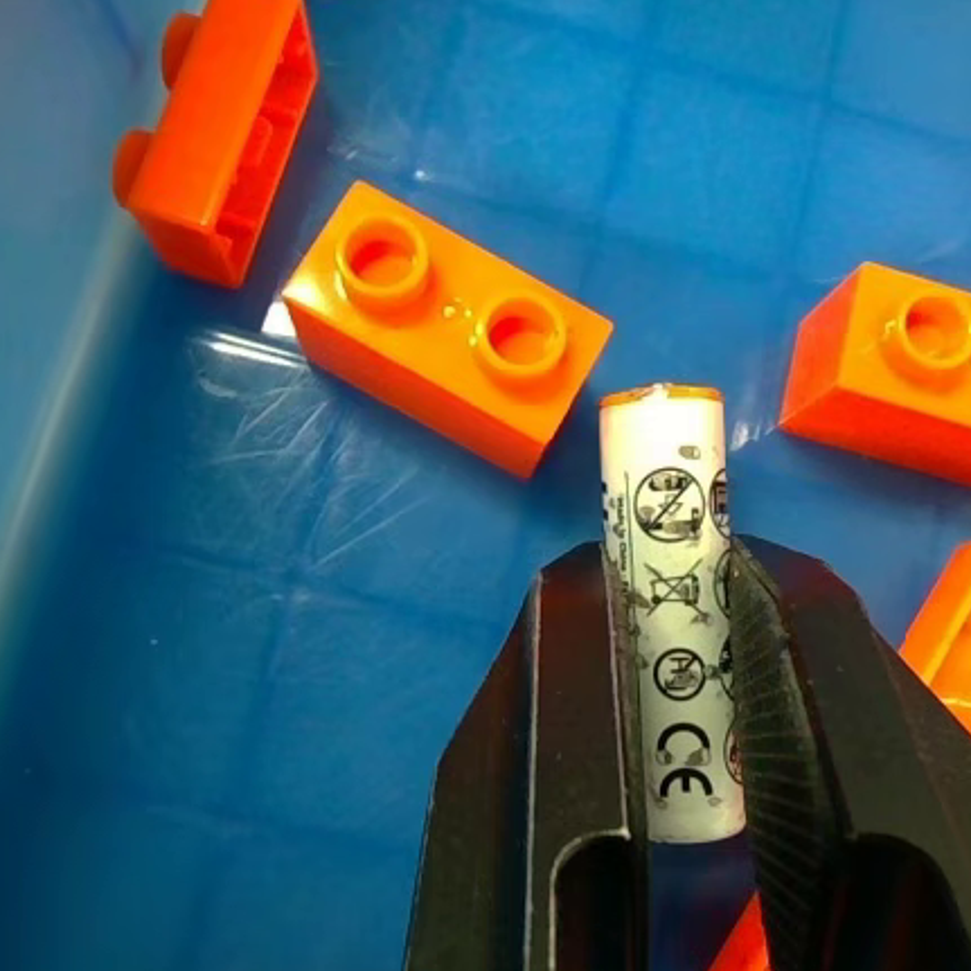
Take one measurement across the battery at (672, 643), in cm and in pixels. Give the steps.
Real size ≈ 4.9 cm
Edge pixels: (659, 385), (683, 844)
Size in pixels = √((683 - 659)² + (844 - 385)²) = 460 px
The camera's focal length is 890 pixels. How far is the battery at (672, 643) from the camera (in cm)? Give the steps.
Distance = focal length · real size / size in pixels = 890 · 4.9 / 460 = 9.5 cm
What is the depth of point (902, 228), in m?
0.13
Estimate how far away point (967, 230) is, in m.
0.13
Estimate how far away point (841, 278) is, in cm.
12.5
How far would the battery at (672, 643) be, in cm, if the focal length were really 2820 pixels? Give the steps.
Distance = focal length · real size / size in pixels = 2820 · 4.9 / 460 = 30.0 cm
